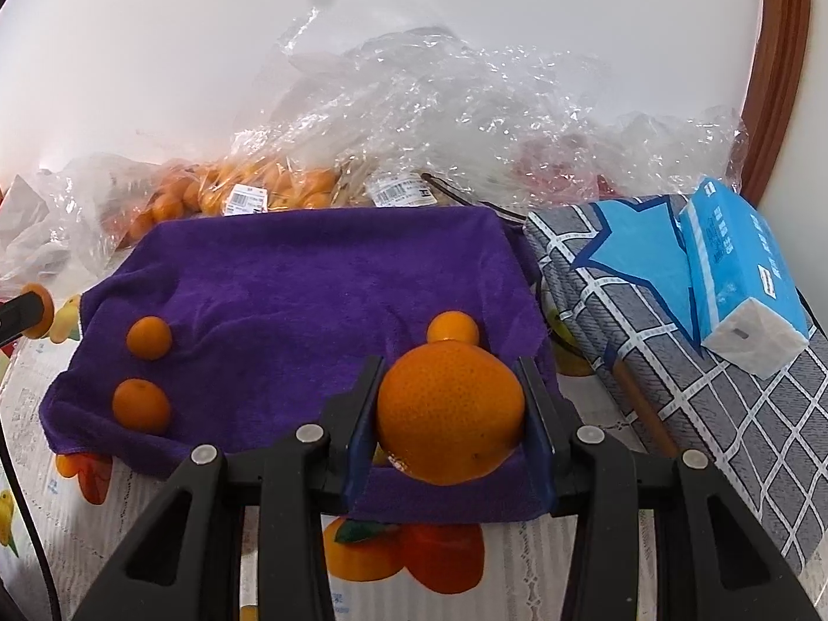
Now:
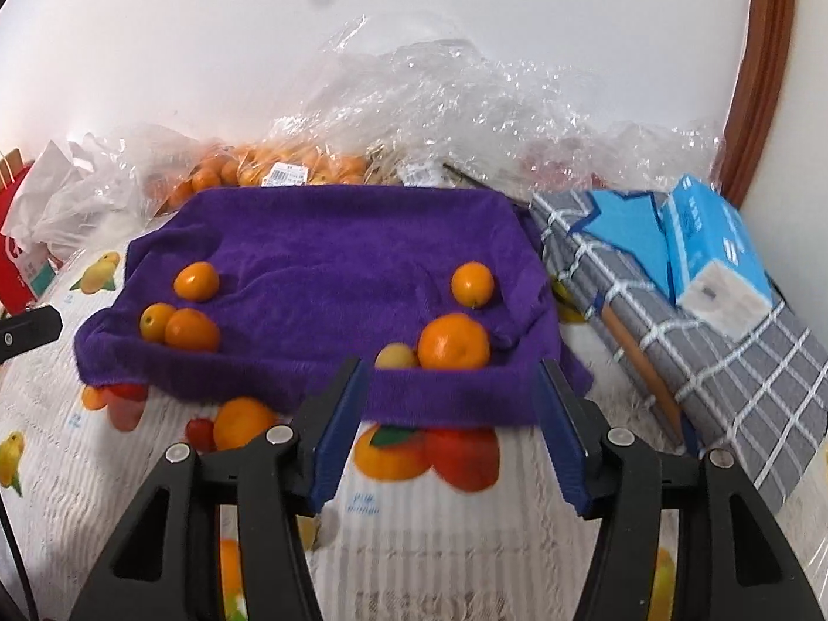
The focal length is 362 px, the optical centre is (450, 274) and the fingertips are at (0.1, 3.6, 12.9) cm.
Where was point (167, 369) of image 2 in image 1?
[121, 447]
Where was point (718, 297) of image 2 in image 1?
[751, 337]
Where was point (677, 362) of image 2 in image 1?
[703, 437]
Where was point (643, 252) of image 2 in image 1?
[661, 279]
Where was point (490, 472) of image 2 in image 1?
[472, 573]
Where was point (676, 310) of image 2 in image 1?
[701, 354]
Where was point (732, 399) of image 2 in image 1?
[759, 463]
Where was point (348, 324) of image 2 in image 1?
[310, 388]
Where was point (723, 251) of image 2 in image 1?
[759, 282]
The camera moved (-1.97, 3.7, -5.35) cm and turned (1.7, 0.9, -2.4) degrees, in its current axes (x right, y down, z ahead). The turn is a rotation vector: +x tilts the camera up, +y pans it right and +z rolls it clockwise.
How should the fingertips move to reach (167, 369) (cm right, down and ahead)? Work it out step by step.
Match in image 1: (121, 447)
Lens distortion: too large to triangulate
Estimated depth ≈ 17.5 cm
Right of the camera ≈ -18.3 cm
Down from the camera ≈ 6.1 cm
From the fingertips = (right, down, depth) − fingertips = (-18.3, 6.1, 17.5) − (0.1, 3.6, 12.9) = (-18.4, 2.5, 4.6) cm
Would closing now pinch that exact spot? no
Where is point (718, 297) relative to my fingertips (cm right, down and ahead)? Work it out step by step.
Match in image 1: (751, 337)
Lens distortion: too large to triangulate
Estimated depth ≈ 23.1 cm
Right of the camera ≈ 21.5 cm
Down from the camera ≈ 1.8 cm
From the fingertips = (right, down, depth) − fingertips = (21.5, 1.8, 23.1) − (0.1, 3.6, 12.9) = (21.4, -1.8, 10.2) cm
Would closing now pinch that exact spot? no
